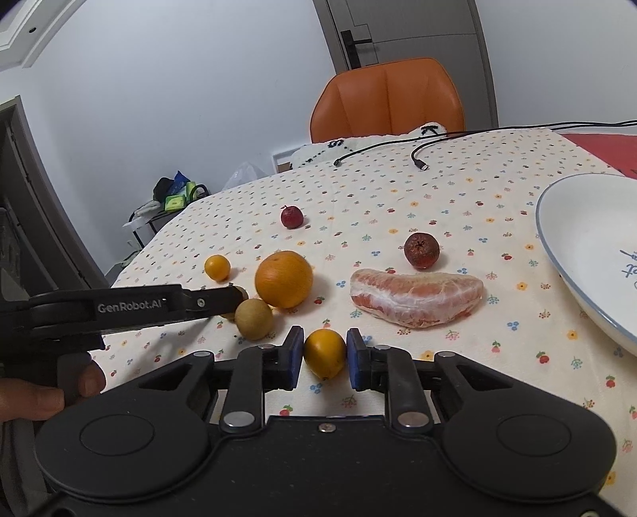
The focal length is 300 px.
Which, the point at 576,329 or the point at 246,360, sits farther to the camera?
the point at 576,329

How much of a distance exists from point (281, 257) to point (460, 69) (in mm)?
1720

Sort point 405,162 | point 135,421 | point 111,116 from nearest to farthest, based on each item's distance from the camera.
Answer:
point 135,421 → point 405,162 → point 111,116

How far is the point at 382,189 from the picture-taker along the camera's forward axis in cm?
34.1

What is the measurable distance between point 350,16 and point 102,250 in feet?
9.04

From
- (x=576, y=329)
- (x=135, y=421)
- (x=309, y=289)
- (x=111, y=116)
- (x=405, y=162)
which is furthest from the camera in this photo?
(x=111, y=116)

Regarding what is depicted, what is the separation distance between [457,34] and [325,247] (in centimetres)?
170.1

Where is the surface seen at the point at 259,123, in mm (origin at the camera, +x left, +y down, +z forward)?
(404, -819, 1591)

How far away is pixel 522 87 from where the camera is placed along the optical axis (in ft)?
3.32

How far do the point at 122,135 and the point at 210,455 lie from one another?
2324 millimetres

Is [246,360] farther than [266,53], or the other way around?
[266,53]

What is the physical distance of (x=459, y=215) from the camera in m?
0.25

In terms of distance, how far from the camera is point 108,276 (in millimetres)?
2313

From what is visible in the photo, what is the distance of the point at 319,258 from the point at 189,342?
0.13 m

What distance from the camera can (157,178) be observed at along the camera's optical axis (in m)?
1.81

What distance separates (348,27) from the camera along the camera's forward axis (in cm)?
122.0

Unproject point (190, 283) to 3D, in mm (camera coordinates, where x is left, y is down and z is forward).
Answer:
(144, 22, 289)

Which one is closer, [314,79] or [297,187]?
[297,187]

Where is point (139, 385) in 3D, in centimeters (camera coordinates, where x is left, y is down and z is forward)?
(5.2, 3.4, 6.5)

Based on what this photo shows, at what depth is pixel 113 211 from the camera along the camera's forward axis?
6.470ft

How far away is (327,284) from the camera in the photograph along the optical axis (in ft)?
0.74

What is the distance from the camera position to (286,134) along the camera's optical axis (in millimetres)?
1623

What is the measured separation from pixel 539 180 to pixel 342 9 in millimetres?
1551
